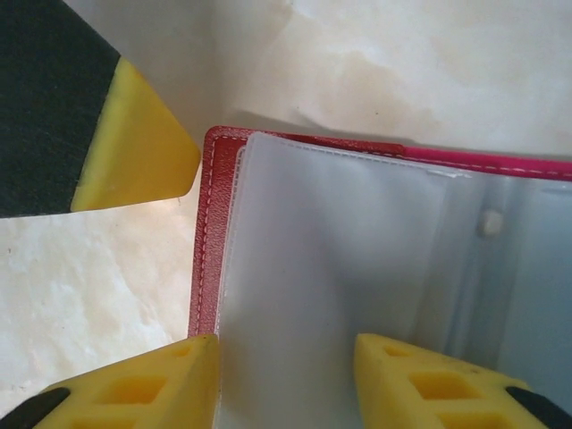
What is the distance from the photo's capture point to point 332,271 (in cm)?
9.6

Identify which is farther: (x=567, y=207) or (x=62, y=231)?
(x=62, y=231)

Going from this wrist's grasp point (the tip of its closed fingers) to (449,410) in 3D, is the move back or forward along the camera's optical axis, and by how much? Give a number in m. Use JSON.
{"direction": "back", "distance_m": 0.036}

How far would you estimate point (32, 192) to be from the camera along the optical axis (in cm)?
7.1

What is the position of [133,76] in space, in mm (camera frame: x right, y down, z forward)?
(-34, -32, 78)

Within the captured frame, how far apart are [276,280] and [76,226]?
0.108m

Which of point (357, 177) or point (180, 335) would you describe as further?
point (180, 335)

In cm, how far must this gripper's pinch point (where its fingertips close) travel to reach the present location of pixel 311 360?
1.0

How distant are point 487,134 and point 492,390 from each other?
0.057 m

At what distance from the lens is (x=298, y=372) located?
10.0 cm

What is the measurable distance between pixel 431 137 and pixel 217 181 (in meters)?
0.064

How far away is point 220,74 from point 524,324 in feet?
0.374

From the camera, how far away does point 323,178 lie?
3.78 inches

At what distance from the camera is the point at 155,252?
0.443 ft

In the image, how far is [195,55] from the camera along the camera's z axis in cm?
12.4

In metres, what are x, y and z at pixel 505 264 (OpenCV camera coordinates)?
(0.052, 0.011, 0.083)

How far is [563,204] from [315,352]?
0.232ft

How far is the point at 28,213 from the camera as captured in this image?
0.235 feet

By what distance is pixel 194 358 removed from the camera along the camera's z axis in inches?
2.97

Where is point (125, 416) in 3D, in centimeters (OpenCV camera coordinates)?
(-2.7, 3.3, 5.8)

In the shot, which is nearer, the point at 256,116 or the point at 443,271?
the point at 443,271

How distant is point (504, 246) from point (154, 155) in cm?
9.0

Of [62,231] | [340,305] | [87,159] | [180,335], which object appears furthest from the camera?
[62,231]

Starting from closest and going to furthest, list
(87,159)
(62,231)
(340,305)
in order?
(87,159) → (340,305) → (62,231)

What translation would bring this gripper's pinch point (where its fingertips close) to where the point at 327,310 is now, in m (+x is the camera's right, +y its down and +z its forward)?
(0.011, -0.010, 0.004)

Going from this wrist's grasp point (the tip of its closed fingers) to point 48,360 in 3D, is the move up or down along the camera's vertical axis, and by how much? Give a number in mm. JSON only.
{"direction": "down", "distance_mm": 34}

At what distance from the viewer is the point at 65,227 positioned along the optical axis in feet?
0.524
